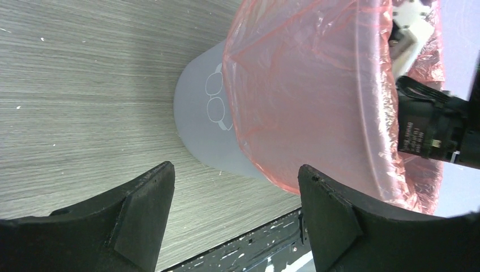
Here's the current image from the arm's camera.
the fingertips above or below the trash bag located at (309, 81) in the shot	below
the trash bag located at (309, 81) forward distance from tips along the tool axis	0.050 m
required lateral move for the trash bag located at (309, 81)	right
